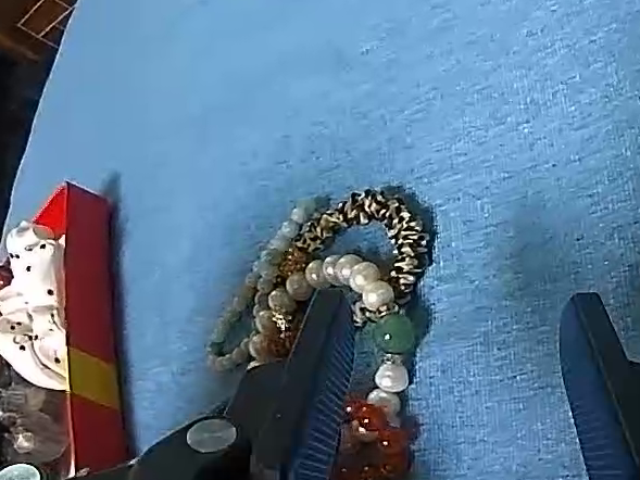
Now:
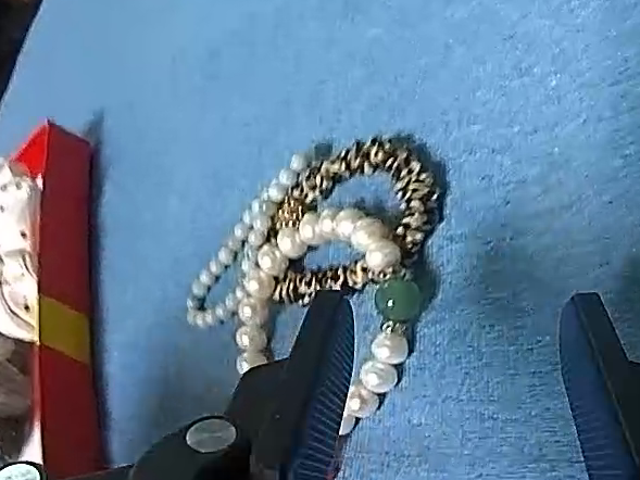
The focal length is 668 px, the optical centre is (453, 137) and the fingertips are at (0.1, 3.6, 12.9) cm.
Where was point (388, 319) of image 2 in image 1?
[387, 352]
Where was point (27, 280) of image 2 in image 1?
[56, 334]
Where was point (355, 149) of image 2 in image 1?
[351, 201]
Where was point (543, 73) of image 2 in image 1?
[517, 121]
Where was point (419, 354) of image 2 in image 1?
[417, 385]
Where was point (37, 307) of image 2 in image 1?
[67, 359]
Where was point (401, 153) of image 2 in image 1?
[392, 203]
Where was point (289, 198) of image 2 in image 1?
[293, 248]
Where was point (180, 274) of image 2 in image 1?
[199, 323]
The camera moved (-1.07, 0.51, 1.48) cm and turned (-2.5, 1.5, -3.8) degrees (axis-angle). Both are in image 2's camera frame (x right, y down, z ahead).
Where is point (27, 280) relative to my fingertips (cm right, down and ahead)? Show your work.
In image 1: (56, 334)
Lens distortion: too large to triangulate
Depth ≈ 25.7 cm
Right of the camera ≈ -19.6 cm
Down from the camera ≈ 6.6 cm
From the fingertips = (right, down, depth) - fingertips = (-19.6, 6.6, 25.7) - (0.1, 3.6, 12.9) = (-19.7, 3.0, 12.8) cm
Is that point where the fingertips would close? no
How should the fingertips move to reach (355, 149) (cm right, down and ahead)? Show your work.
In image 1: (351, 201)
Lens distortion: small
Corrected for the turn = (351, 201) rotated by (2.5, -1.5, 3.8) degrees = (330, 164)
Parallax in x = 330 - 355 = -25 px
Pixels from centre = 330 - 453 = -123 px
Depth = (focal length · move right - pixels from centre · move ahead) / parallax = (668 · (-1.07) - (-123) · 1.48) / (-25) = (-714.76 - (-182.04)) / (-25) = -532.72 / (-25) = 21.3 cm
Right of the camera = (x - centre x) · depth / focal length = (355 - 453) · 21.3 / 668 = -3.1 cm
Down from the camera = (y - centre y) · depth / focal length = (149 - 137) · 21.3 / 668 = 0.4 cm
From the fingertips = (right, down, depth) - fingertips = (-3.1, 0.4, 21.3) - (0.1, 3.6, 12.9) = (-3.2, -3.2, 8.4) cm
Is that point where the fingertips would close? no
